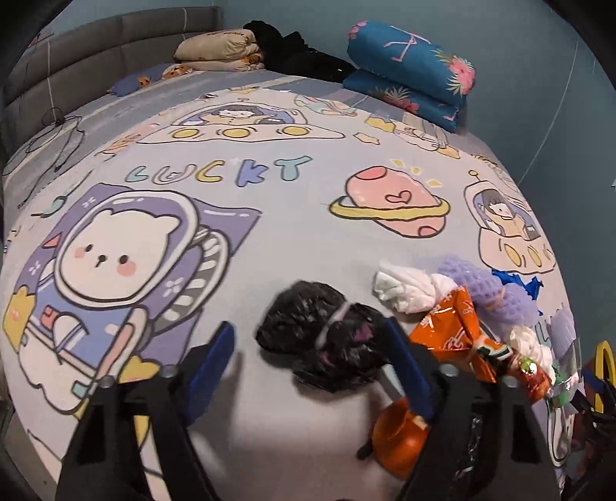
Find the distance between the orange snack wrapper @ column 450, row 323 and the camera. Roughly is fine. Reply in plain English.
6 in, roughly.
Find the depth of the white tissue wad @ column 408, row 290. Roughly is fine. Reply in plain English.
Close to 7 in.
Which of the spot at column 230, row 430 or the spot at column 332, row 180 is the shorter distance from the camera? Reply in plain English.
The spot at column 230, row 430, I think.
Of the spot at column 270, row 188 and the black plastic bag @ column 322, row 335, is the latter farther from the camera?
no
how far between the white tissue wad @ column 408, row 290 and the black plastic bag @ column 322, row 335
Roughly is fine. Reply in plain English.
Just about 3 in.
